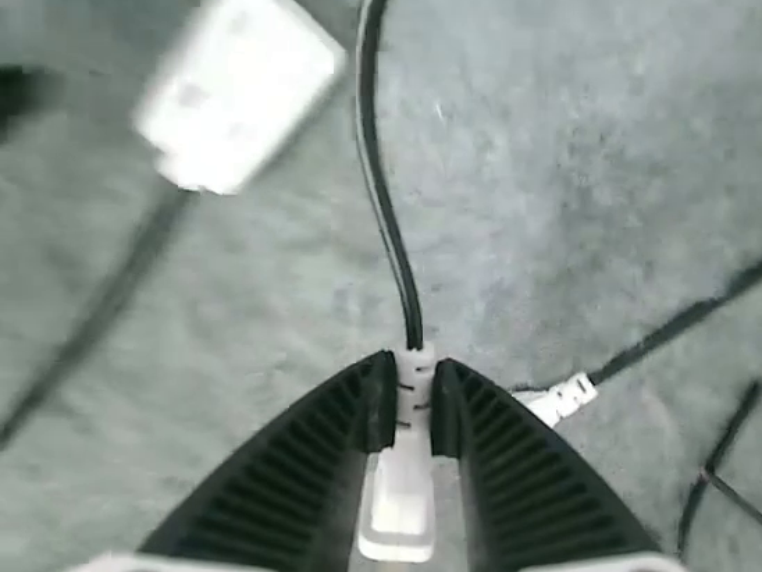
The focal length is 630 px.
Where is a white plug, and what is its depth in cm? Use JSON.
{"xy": [252, 64], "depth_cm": 17.6}
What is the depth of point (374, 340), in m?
0.221
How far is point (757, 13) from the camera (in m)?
0.186
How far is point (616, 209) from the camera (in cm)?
20.6
